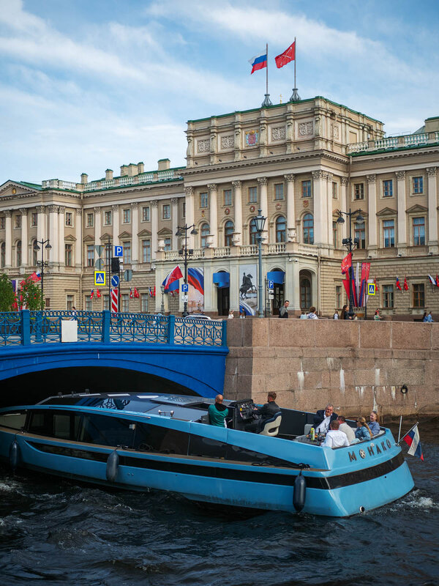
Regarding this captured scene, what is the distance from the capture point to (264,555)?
54.0ft

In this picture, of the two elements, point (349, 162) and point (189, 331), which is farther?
point (349, 162)

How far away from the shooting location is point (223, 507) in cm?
1930

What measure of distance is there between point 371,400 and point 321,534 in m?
16.0

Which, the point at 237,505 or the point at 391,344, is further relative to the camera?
the point at 391,344

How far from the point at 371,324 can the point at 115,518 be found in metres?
17.6

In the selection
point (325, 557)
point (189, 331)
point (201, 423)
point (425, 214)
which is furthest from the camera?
point (425, 214)

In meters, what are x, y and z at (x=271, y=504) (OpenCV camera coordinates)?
(1.23, 5.04, 18.64)

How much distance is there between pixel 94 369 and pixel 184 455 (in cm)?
872

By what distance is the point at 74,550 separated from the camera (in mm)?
16781

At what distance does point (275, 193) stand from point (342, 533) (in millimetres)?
56832

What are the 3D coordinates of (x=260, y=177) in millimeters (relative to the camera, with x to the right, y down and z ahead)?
(3765, -10685, 72375)

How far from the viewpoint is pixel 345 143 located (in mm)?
71688

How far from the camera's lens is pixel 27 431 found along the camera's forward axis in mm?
24031

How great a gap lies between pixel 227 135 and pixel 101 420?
5574 centimetres

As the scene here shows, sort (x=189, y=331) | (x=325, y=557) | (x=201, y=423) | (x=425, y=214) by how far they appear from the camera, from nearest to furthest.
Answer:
(x=325, y=557), (x=201, y=423), (x=189, y=331), (x=425, y=214)

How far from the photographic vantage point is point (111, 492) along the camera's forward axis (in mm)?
21406

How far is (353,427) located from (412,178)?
49.9m

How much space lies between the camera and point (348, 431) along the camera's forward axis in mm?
19328

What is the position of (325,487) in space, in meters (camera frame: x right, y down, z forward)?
(2.45, 4.46, 17.94)

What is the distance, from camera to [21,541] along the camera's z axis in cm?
1738

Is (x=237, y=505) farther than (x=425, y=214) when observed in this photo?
No

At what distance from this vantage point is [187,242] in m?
78.9
